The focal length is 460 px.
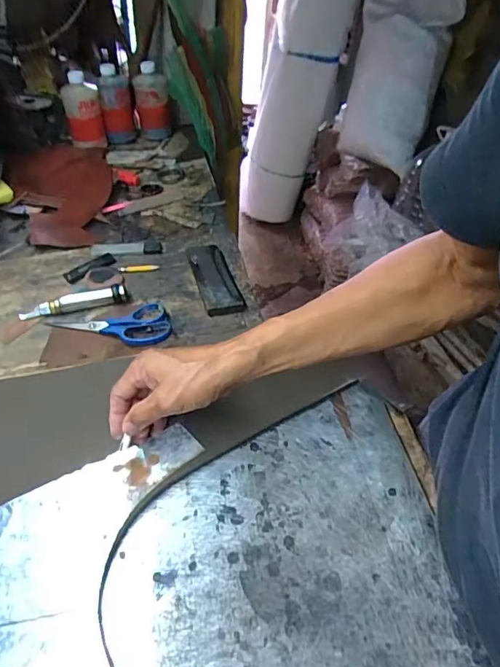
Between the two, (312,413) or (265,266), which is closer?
(312,413)

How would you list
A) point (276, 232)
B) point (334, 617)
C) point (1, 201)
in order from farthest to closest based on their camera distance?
point (276, 232)
point (1, 201)
point (334, 617)

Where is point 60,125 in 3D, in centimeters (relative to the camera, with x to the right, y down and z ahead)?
(-42.7, -46.8, 101.9)

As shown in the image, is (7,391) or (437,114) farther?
(437,114)

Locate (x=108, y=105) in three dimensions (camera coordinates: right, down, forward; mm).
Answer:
(-309, -496, 985)

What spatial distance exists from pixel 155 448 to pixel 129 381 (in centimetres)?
8.7

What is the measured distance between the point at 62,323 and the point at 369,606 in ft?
1.617

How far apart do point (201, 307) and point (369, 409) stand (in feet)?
0.888

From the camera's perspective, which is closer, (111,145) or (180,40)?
(180,40)

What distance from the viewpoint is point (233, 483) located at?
45.7cm

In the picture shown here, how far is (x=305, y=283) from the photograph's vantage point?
6.593 ft

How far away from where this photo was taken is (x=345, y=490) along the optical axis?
0.449m

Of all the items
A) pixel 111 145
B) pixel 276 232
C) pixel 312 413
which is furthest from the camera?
pixel 276 232

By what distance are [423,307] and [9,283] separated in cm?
58.7

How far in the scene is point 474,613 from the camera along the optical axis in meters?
0.351

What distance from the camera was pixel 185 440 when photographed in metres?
0.477

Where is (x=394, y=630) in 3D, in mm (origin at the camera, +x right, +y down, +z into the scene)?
(115, 235, 378)

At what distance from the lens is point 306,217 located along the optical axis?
2016mm

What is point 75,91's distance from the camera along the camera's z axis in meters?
0.902

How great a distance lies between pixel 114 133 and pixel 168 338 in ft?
2.121

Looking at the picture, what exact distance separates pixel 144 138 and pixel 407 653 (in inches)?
40.58

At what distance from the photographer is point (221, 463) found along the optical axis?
467mm

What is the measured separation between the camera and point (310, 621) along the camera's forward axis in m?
0.382
